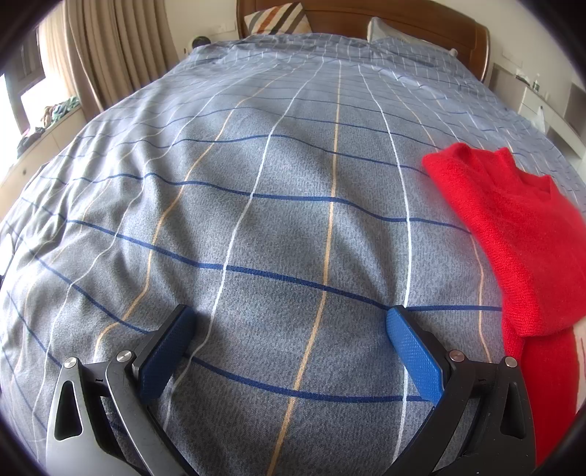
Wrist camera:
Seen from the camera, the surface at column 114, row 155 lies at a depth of 176mm.
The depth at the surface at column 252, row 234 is 109mm.
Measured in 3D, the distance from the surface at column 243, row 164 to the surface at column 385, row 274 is 111mm.
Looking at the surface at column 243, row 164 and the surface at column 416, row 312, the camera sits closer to the surface at column 416, row 312.
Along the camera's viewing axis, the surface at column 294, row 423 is 61mm out.
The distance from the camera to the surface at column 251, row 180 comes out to 133mm.
